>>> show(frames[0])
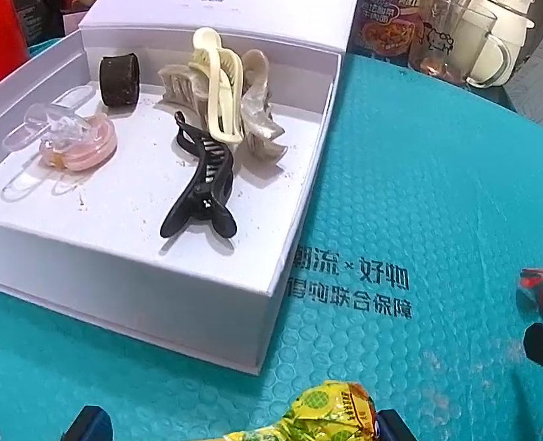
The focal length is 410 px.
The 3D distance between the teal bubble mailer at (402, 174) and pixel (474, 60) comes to 23.5 cm.
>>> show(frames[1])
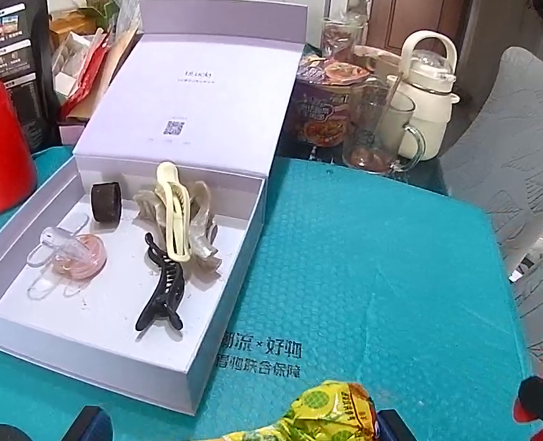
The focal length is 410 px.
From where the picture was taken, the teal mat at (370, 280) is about 37.7 cm away.
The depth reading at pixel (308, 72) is 55.2 cm.
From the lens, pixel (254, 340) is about 31.5 cm away.
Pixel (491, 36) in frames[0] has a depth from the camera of 35.9 cm.
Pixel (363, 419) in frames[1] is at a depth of 9.5 cm.
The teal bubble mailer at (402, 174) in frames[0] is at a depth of 27.7 cm.
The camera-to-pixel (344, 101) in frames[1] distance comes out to 54.2 cm.
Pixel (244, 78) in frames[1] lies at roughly 45.8 cm from the camera.
